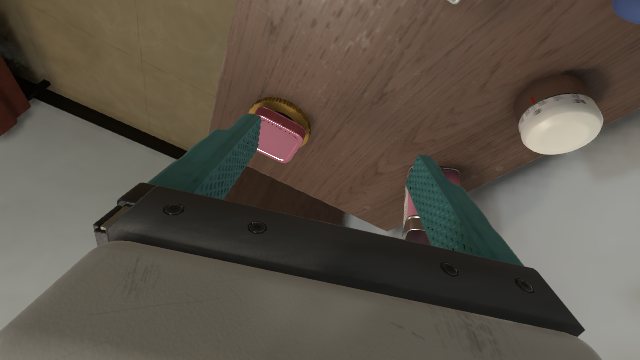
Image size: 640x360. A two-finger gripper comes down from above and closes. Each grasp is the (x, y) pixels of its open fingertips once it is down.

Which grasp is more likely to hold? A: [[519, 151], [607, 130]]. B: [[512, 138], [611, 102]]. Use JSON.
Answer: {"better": "B", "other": "slips"}

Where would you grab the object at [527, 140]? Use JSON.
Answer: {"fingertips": [[506, 132], [610, 95]]}

